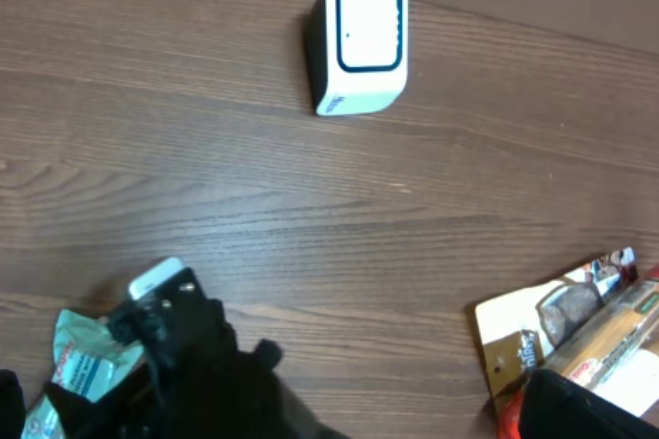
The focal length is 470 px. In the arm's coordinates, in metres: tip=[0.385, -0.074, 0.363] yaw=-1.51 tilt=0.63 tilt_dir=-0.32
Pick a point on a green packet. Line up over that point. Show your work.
Green packet: pixel (94, 361)
Spot straight below the gripper: (177, 330)
Error right in the picture ≈ -0.056 m
Error up in the picture ≈ -0.041 m
Picture right, in the arm's axes = (cos(yaw), sin(yaw)) = (cos(-1.51), sin(-1.51)) = (0.061, -0.998)
Picture up, in the arm's axes = (-sin(yaw), cos(yaw)) = (0.998, 0.061)
Move = error right * picture right + error up * picture up = -0.056 * (0.061, -0.998) + (-0.041) * (0.998, 0.061) = (-0.044, 0.053) m
Target = tip + move = (0.385, -0.074) + (-0.044, 0.053) = (0.341, -0.021) m
Length of the move = sqrt((-0.044)^2 + 0.053^2) = 0.069 m
Lined up before moving (within 0.02 m)? 0.069 >= 0.02, so no
